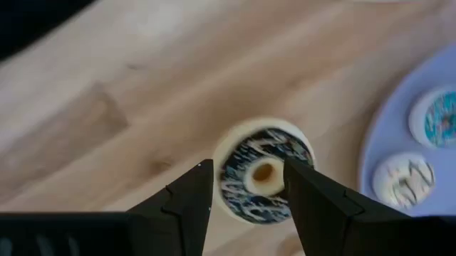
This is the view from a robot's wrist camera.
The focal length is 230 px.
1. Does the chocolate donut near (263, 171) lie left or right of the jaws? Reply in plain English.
Confirmed: right.
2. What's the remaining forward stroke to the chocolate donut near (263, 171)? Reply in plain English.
That'd be 49 mm.
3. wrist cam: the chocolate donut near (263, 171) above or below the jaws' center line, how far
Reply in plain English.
The chocolate donut near (263, 171) is 29 mm down.
